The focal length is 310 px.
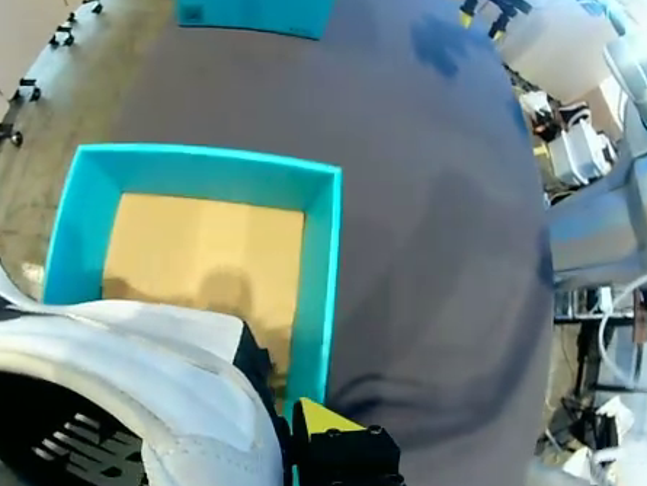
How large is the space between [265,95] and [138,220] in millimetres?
301

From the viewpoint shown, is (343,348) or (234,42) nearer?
(343,348)

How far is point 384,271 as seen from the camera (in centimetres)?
47.5

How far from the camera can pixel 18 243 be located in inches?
37.69

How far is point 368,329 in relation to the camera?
445mm

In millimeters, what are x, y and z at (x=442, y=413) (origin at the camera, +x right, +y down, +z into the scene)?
(223, 288, 454)

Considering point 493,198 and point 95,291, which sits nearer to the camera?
point 95,291

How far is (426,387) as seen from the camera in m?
0.454

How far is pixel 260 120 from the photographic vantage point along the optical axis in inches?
18.76

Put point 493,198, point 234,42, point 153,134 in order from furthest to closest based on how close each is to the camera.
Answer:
point 493,198, point 234,42, point 153,134

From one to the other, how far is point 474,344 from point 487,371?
72 millimetres

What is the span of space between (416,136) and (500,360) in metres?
0.469

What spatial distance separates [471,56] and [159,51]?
2.786ft

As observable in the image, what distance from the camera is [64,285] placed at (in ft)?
0.811

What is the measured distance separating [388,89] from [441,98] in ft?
0.478

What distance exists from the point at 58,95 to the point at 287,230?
1.858m

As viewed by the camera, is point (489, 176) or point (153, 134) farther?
point (489, 176)

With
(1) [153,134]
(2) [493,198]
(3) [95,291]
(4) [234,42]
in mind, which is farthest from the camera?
(2) [493,198]

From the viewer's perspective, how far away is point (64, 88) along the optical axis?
117.7 centimetres

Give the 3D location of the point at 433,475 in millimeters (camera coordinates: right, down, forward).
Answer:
(228, 412, 424)

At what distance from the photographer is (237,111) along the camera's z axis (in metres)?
0.469

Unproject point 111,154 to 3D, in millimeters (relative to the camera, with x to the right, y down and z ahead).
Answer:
(-229, -108, 274)

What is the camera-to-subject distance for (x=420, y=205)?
526 millimetres
